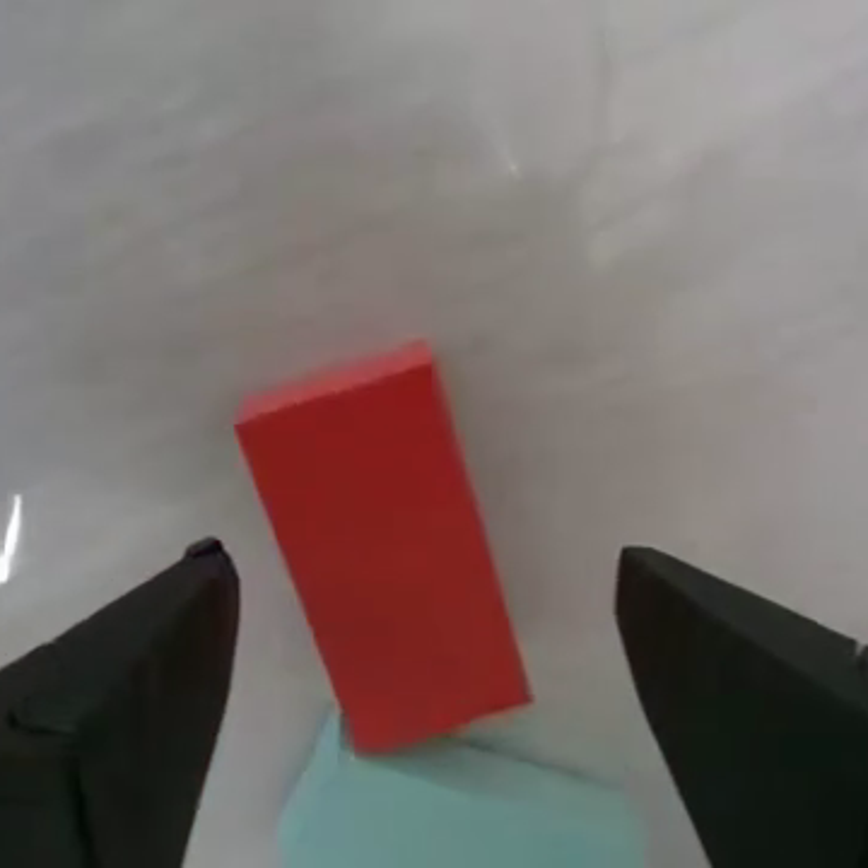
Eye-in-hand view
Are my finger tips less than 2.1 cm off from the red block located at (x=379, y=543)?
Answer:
Yes.
